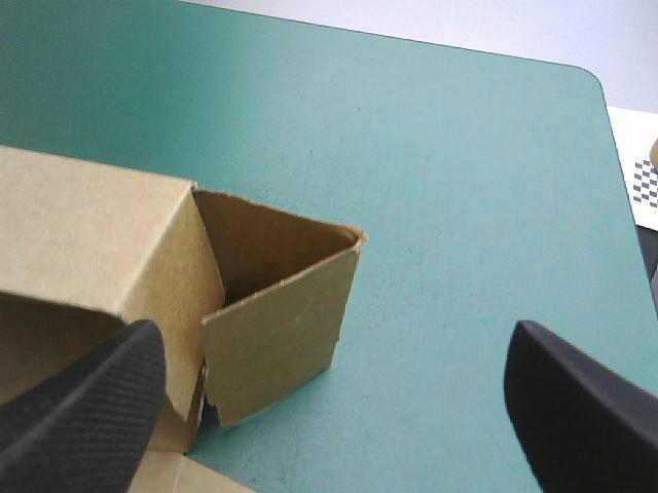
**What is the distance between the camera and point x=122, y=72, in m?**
0.575 meters.

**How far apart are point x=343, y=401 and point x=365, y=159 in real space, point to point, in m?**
0.257 meters.

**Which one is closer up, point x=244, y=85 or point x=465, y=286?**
Point x=465, y=286.

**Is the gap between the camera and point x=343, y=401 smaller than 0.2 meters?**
No.

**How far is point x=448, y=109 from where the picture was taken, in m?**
0.614 meters.

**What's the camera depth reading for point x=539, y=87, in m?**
0.657 meters.

